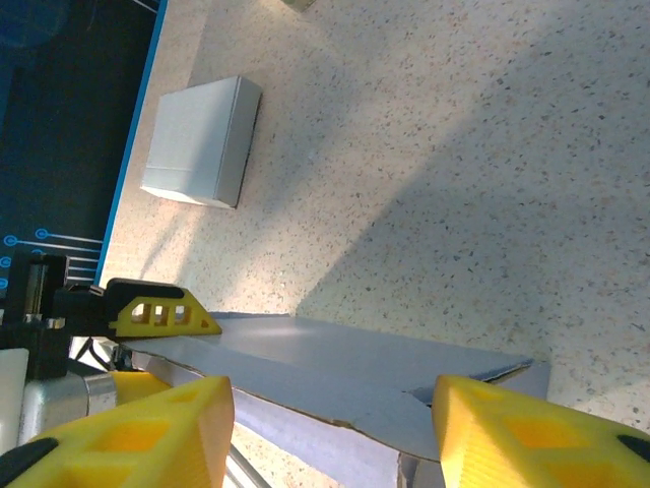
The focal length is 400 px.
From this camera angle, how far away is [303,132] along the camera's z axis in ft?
1.214

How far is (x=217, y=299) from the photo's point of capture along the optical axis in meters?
0.428

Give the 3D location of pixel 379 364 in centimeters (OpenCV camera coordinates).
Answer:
(2.3, 5.1, 17.5)

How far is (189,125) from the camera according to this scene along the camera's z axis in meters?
0.463

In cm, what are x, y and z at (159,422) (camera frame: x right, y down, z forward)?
(-3.0, 3.1, 7.1)

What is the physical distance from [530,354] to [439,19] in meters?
0.235

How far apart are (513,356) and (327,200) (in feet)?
0.611

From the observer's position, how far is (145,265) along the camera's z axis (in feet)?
1.864

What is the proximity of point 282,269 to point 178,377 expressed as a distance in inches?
7.55

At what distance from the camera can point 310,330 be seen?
261 mm

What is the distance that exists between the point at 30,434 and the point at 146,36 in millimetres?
782

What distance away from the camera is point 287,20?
0.414 meters

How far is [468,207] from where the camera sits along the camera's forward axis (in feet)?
0.821

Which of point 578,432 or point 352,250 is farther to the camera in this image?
point 352,250

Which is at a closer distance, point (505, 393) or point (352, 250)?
point (505, 393)

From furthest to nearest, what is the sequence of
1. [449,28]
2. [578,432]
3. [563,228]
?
[449,28] > [563,228] > [578,432]

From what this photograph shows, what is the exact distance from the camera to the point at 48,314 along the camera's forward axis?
17.7 cm

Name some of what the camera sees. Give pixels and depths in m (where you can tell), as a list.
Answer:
- grey box panel (335, 371)
- pale box (198, 142): 0.442 m
